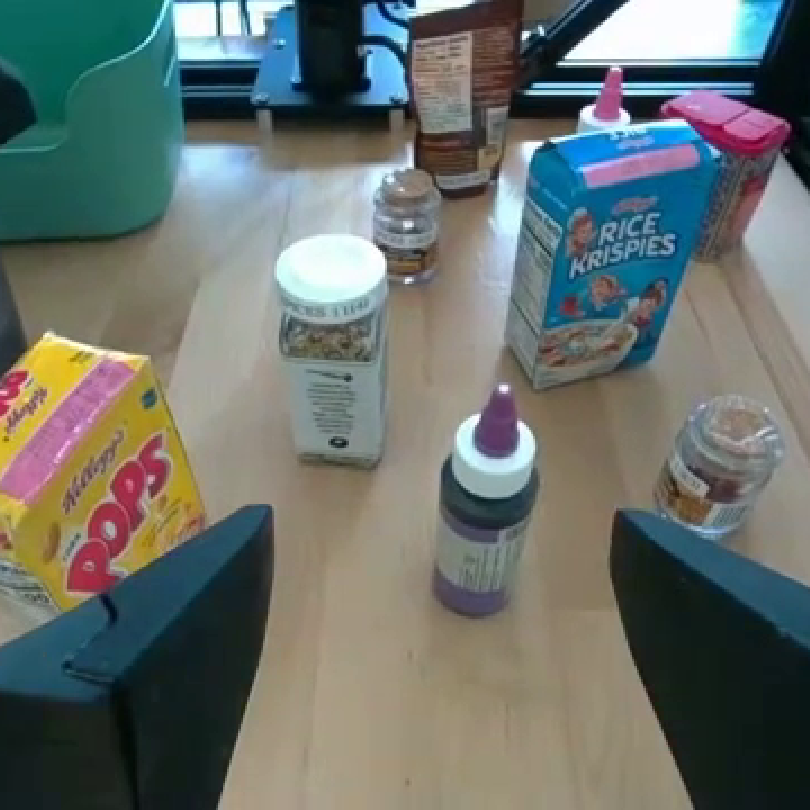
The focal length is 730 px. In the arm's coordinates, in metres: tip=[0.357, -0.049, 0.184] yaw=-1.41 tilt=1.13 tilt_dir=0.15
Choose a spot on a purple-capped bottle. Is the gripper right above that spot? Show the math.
Purple-capped bottle: pixel (484, 507)
Where the gripper would land: below the image
Offset right in the image ≈ 0.029 m
Offset up in the image ≈ 0.092 m
Image right, in the arm's axes = (cos(yaw), sin(yaw)) = (cos(-1.41), sin(-1.41)) = (0.160, -0.987)
Image up, in the arm's axes = (-sin(yaw), cos(yaw)) = (0.987, 0.160)
Move = offset right · image right + offset up · image up = 0.029 · (0.160, -0.987) + 0.092 · (0.987, 0.160) = (0.095, -0.014) m
New position = tip + move = (0.357, -0.049) + (0.095, -0.014) = (0.452, -0.063) m
Length of the move = √(0.095² + (-0.014)²) = 0.096 m
Lined up (within 0.02 m)? 0.096 ≥ 0.02, so no
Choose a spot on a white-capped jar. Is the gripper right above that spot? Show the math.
White-capped jar: pixel (331, 349)
Where the gripper would land: below the image
Offset right in the image ≈ -0.026 m
Offset up in the image ≈ 0.168 m
Image right, in the arm's axes = (cos(yaw), sin(yaw)) = (cos(-1.41), sin(-1.41)) = (0.160, -0.987)
Image up, in the arm's axes = (-sin(yaw), cos(yaw)) = (0.987, 0.160)
Move = offset right · image right + offset up · image up = -0.026 · (0.160, -0.987) + 0.168 · (0.987, 0.160) = (0.162, 0.053) m
New position = tip + move = (0.357, -0.049) + (0.162, 0.053) = (0.519, 0.004) m
Length of the move = √(0.162² + 0.053²) = 0.170 m
Lined up (within 0.02 m)? 0.170 ≥ 0.02, so no
